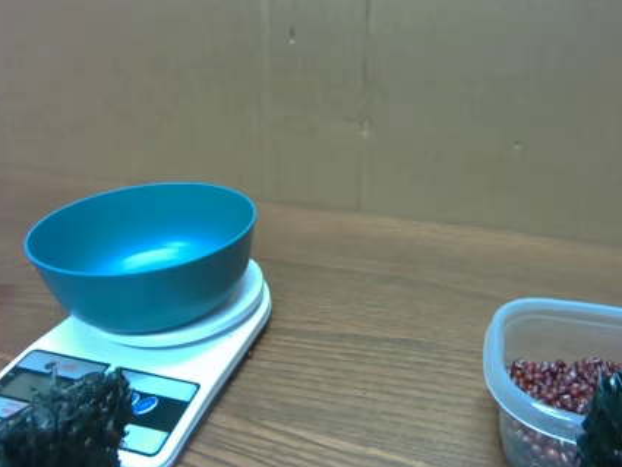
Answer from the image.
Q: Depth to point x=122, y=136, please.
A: 757 mm
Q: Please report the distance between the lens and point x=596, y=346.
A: 310 mm
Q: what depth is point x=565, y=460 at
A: 243 mm
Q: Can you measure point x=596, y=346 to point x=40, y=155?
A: 859 mm
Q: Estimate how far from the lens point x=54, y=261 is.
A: 389 mm
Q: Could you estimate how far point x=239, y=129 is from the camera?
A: 675 mm
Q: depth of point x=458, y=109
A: 552 mm
